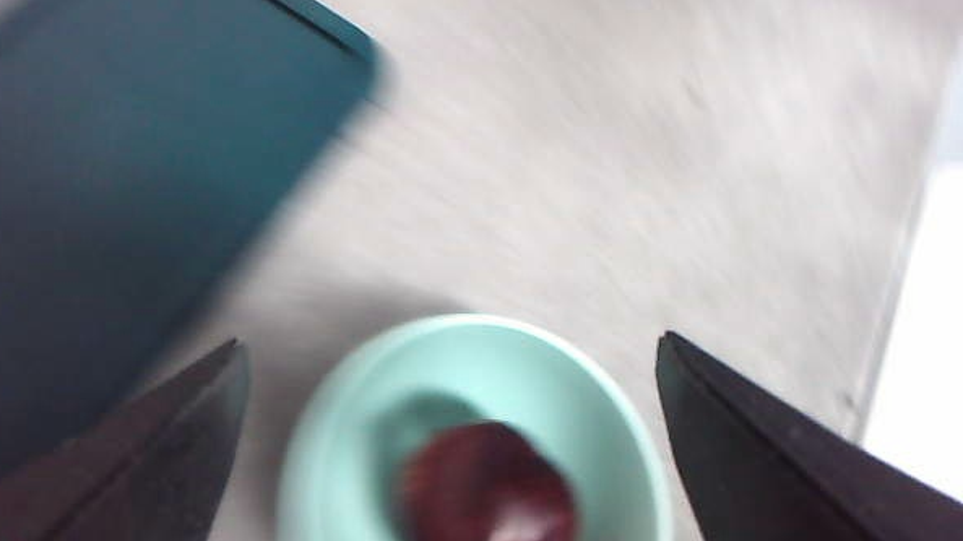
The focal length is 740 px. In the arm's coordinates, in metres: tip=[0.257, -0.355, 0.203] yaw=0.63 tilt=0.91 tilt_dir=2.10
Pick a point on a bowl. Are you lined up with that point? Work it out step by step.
Bowl: pixel (348, 441)
Where the gripper would land if lowered straight down: (405, 493)
Offset right in the image ≈ -0.022 m
Offset up in the image ≈ 0.023 m
Image right, in the arm's axes = (cos(yaw), sin(yaw)) = (cos(0.63), sin(0.63)) = (0.808, 0.589)
Image up, in the arm's axes = (-sin(yaw), cos(yaw)) = (-0.589, 0.808)
Move = offset right * image right + offset up * image up = -0.022 * (0.808, 0.589) + 0.023 * (-0.589, 0.808) = (-0.031, 0.006) m
Target = tip + move = (0.257, -0.355) + (-0.031, 0.006) = (0.226, -0.349) m
Length of the move = sqrt((-0.031)^2 + 0.006^2) = 0.032 m
Lined up (within 0.02 m)? 0.032 >= 0.02, so no
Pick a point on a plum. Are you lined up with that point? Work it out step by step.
Plum: pixel (491, 497)
Where the gripper would land if lowered straight down: (405, 493)
Offset right in the image ≈ 0.025 m
Offset up in the image ≈ -0.003 m
Image right, in the arm's axes = (cos(yaw), sin(yaw)) = (cos(0.63), sin(0.63)) = (0.808, 0.589)
Image up, in the arm's axes = (-sin(yaw), cos(yaw)) = (-0.589, 0.808)
Move = offset right * image right + offset up * image up = 0.025 * (0.808, 0.589) + (-0.003) * (-0.589, 0.808) = (0.022, 0.012) m
Target = tip + move = (0.257, -0.355) + (0.022, 0.012) = (0.279, -0.343) m
Length of the move = sqrt(0.022^2 + 0.012^2) = 0.025 m
Lined up (within 0.02 m)? 0.025 >= 0.02, so no
